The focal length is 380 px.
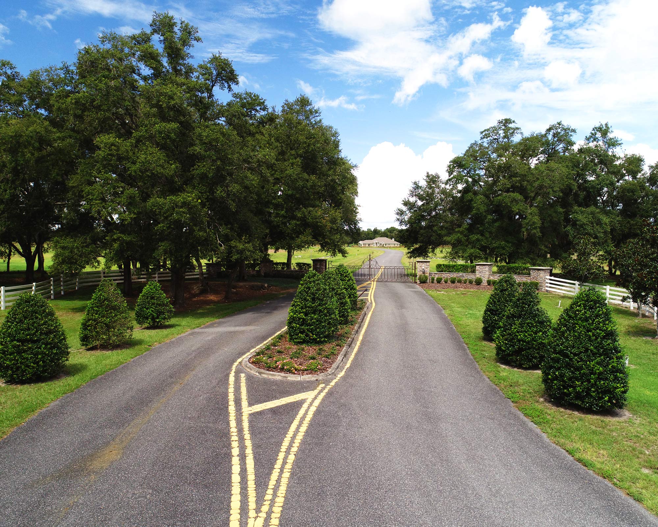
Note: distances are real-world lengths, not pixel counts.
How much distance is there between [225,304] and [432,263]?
167 ft

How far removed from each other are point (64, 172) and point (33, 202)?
291cm

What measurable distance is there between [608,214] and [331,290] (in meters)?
36.2

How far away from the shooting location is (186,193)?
65.4 ft

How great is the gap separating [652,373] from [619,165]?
35.7 metres

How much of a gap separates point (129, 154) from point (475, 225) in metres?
35.1

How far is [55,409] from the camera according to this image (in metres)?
8.98

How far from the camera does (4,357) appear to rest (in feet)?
34.1

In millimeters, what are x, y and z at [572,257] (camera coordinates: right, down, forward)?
(21901, -518, 34625)

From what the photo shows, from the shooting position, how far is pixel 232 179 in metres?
22.0

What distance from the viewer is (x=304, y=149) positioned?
1134 inches

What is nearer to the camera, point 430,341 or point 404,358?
point 404,358

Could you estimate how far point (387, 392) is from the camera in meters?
10.3

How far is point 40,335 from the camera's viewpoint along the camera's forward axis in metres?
10.7

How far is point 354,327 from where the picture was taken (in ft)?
59.1

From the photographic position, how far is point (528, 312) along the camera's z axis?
40.7 feet

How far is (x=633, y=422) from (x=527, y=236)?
3460 centimetres

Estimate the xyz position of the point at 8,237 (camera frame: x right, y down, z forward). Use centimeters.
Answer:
(-2318, -184, 2781)

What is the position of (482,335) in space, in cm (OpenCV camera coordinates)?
(674, 315, 1684)

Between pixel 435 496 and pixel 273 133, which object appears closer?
pixel 435 496

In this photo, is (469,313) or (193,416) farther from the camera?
(469,313)

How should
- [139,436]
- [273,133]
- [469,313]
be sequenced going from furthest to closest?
[273,133] > [469,313] > [139,436]

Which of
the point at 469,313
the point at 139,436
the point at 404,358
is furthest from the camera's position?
the point at 469,313
